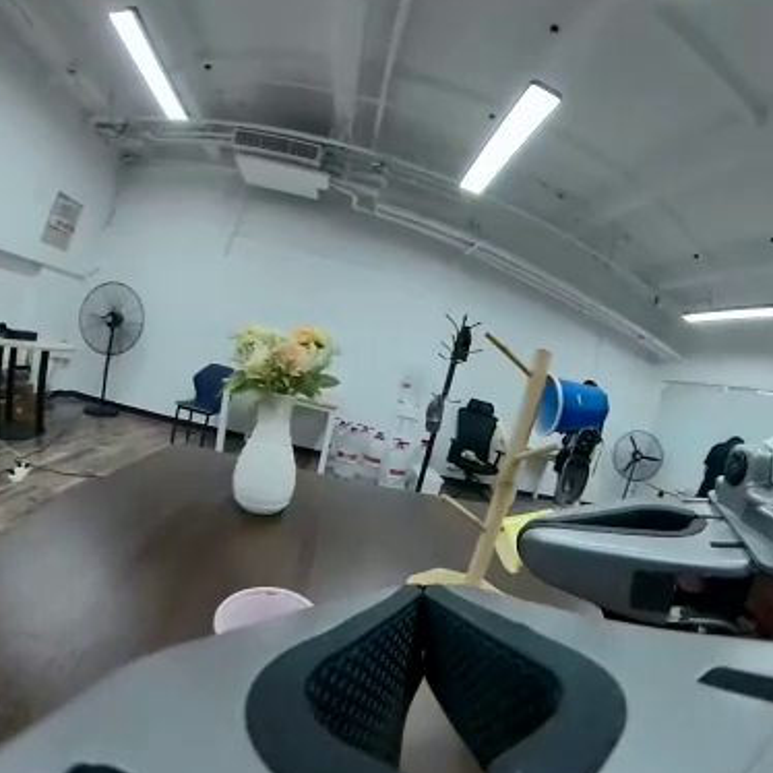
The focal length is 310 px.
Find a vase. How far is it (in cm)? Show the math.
Pixel: (263, 470)
Opposite edges: (240, 454), (292, 454)
Size in the image = 292 − 240 = 52 px
Physical size ≈ 8.2 cm
Distance = focal length × physical size / size in the image = 310 × 8.2 / 52 = 48.9 cm
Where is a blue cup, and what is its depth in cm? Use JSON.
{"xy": [571, 404], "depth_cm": 30.5}
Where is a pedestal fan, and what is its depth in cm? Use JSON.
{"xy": [635, 455], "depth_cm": 400.1}
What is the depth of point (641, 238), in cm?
297.6
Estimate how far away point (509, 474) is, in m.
0.33
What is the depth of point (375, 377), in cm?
336.0
